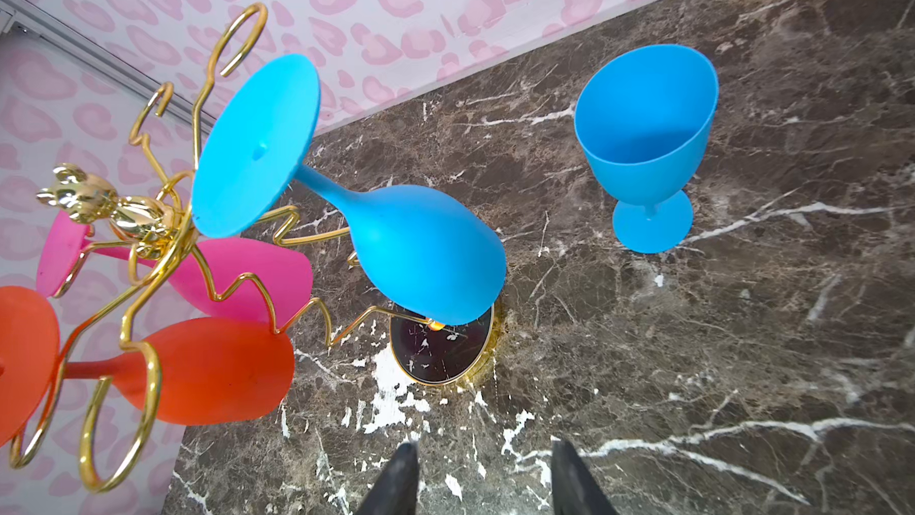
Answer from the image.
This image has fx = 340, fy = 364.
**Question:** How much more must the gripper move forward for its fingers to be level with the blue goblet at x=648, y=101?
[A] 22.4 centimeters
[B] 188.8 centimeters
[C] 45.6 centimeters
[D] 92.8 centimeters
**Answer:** A

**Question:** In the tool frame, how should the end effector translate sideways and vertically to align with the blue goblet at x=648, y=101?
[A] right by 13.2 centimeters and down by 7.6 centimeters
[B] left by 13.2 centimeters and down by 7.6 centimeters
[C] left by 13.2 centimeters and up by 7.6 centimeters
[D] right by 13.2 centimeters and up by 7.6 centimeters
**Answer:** D

